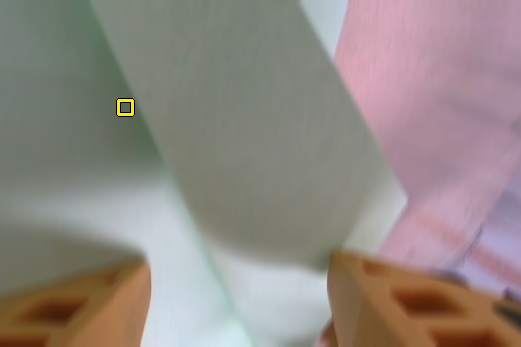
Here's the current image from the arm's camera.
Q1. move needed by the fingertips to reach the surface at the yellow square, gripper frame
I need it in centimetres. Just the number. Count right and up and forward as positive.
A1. [-2.0, 4.8, -0.7]

